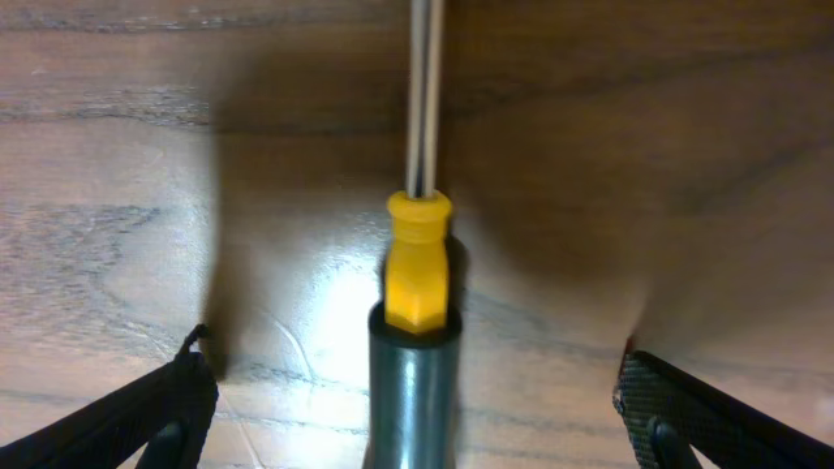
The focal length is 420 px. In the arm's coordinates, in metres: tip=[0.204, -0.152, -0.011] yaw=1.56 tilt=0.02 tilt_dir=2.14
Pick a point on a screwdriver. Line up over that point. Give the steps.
Screwdriver: pixel (415, 327)
Spot straight below the gripper: (412, 387)
Error right in the picture: about 0.000 m
Error up in the picture: about 0.025 m
Picture right, in the arm's axes = (cos(yaw), sin(yaw)) = (cos(1.56), sin(1.56)) = (0.011, 1.000)
Picture up, in the arm's axes = (-sin(yaw), cos(yaw)) = (-1.000, 0.011)
Move = error right * picture right + error up * picture up = 0.000 * (0.011, 1.000) + 0.025 * (-1.000, 0.011) = (-0.025, 0.000) m
New position = tip + move = (0.204, -0.152) + (-0.025, 0.000) = (0.179, -0.152) m
Length of the move = sqrt((-0.025)^2 + 0.000^2) = 0.025 m
Lined up before the move (within 0.02 m)? 0.025 >= 0.02, so no
